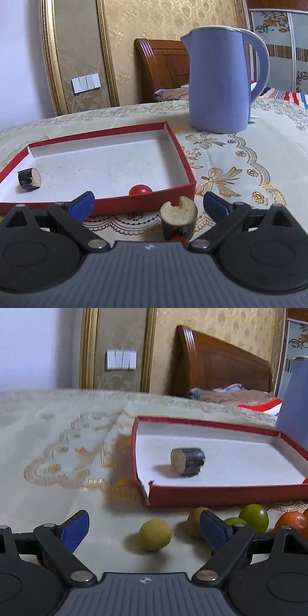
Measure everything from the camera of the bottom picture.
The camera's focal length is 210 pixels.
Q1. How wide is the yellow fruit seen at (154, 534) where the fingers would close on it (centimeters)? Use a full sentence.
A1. The real-world width of the yellow fruit seen at (154, 534) is close to 3.0 centimeters.

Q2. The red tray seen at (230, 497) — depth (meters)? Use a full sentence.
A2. The distance between the lens and the red tray seen at (230, 497) is 0.215 meters.

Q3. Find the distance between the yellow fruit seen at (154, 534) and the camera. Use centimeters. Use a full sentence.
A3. The distance between the lens and the yellow fruit seen at (154, 534) is 16.4 centimeters.

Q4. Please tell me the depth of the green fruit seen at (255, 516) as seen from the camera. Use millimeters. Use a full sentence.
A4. From the lens, the green fruit seen at (255, 516) is about 177 millimeters away.

